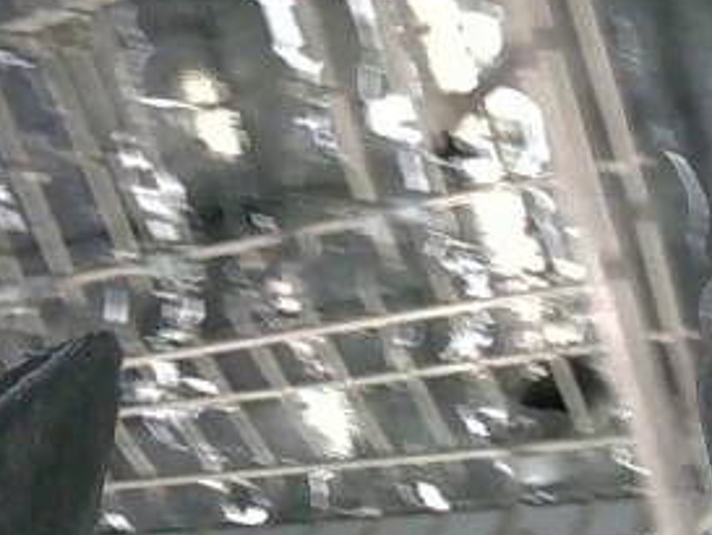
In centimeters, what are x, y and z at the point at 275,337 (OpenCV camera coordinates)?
(-3.5, 3.1, 46.0)

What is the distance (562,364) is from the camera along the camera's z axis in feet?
1.356

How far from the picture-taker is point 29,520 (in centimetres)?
11.9

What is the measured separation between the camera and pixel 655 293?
1.263 feet

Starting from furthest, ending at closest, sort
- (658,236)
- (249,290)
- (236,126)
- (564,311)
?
(249,290) → (236,126) → (564,311) → (658,236)

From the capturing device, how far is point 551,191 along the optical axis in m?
0.387

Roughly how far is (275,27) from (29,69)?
0.130 metres

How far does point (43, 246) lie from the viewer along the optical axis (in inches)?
20.06

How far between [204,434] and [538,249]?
20.7 centimetres

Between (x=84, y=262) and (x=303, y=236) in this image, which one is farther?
(x=84, y=262)

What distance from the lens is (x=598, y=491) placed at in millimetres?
431

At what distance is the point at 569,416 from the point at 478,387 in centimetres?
4.0

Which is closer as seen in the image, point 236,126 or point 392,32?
point 392,32

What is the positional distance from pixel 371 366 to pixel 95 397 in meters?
0.316

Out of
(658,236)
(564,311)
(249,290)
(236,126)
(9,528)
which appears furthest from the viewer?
(249,290)

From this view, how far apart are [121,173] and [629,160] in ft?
0.760

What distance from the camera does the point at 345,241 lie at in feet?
1.427

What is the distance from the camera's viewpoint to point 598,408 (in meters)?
0.413

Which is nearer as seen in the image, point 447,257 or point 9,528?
point 9,528

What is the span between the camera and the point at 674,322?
38.5 centimetres

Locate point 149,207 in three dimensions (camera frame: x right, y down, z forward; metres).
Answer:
(-0.093, -0.028, 0.472)

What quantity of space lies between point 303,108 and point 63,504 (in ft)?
0.997

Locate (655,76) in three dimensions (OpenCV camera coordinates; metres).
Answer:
(0.106, -0.067, 0.353)
